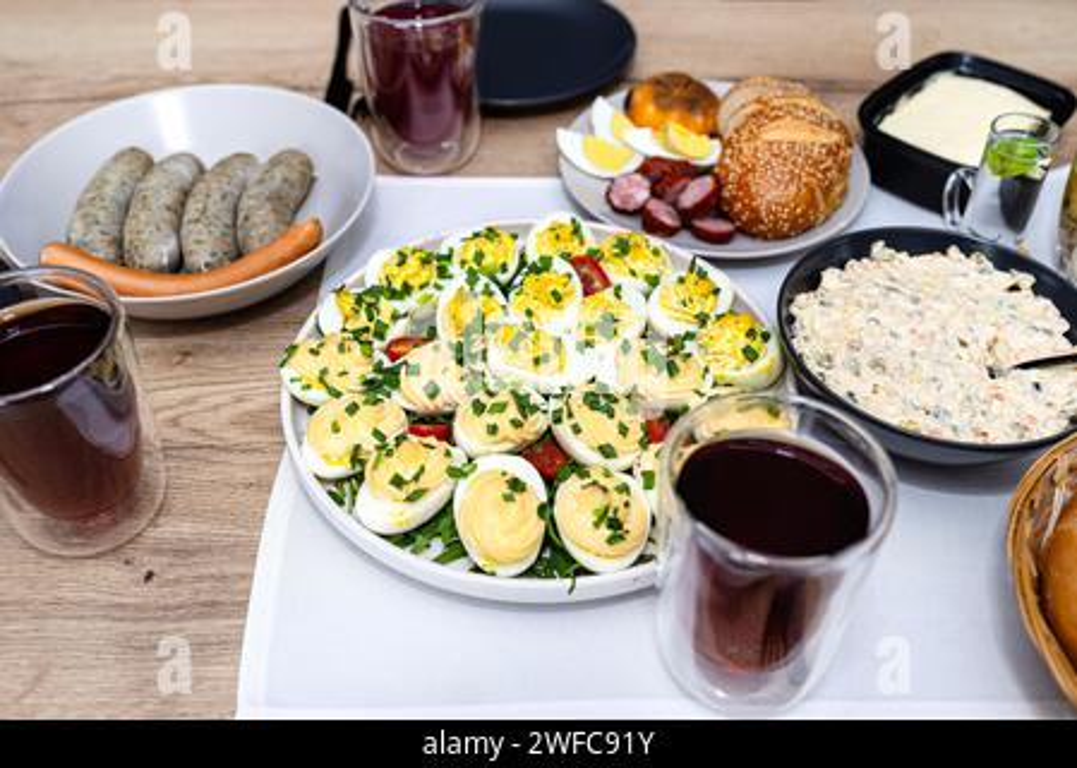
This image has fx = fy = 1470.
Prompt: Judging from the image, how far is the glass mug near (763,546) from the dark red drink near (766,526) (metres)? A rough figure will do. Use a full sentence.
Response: The distance of the glass mug near (763,546) from the dark red drink near (766,526) is about 0.01 meters.

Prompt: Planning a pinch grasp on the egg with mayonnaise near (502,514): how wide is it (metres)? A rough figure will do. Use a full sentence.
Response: The span of the egg with mayonnaise near (502,514) from edge to edge is 0.04 meters.

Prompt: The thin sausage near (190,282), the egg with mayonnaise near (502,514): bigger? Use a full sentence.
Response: Size-wise, of the thin sausage near (190,282) and the egg with mayonnaise near (502,514), the bigger one is the thin sausage.

